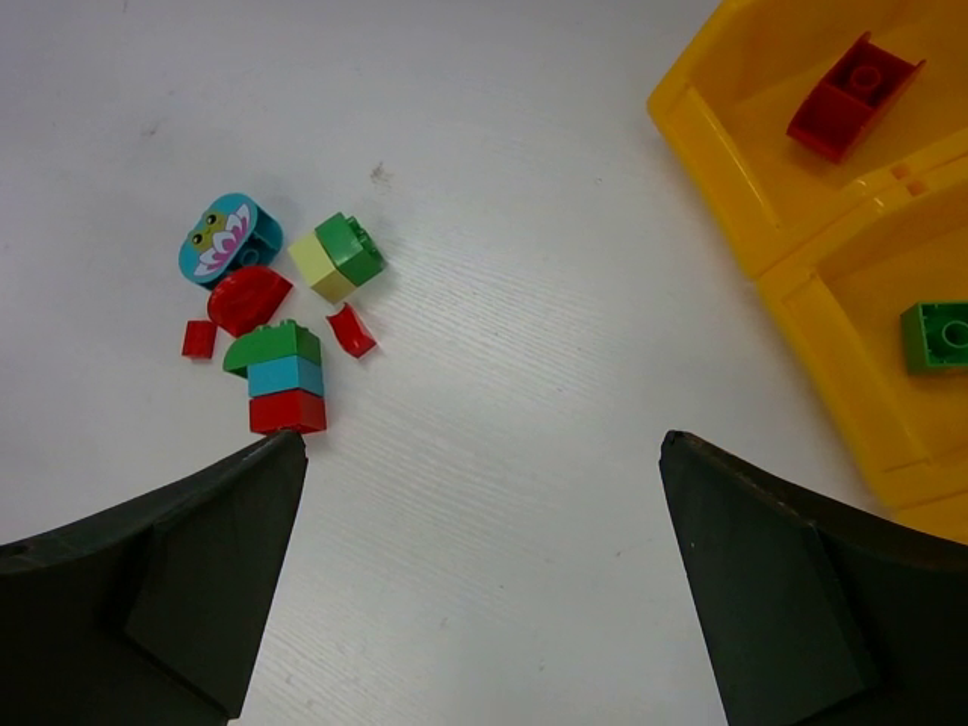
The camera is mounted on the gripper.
Q: If the photo were rotated 90 degrees counterclockwise, would the red lego at (294, 409) appear below or above the green lego at (932, 325)?
A: below
Q: If the red lego at (294, 409) tows the green lego at (932, 325) behind it, which way is the pair heading in the image, right or left?
A: left
Q: Which of the red lego at (294, 409) or the green brick at (348, 242) has the larger y coordinate if y increases downward in the image?
A: the red lego
Q: Poking the orange-yellow tray at (844, 242) so it moves toward the image's vertical centre line: left or right side?
A: right
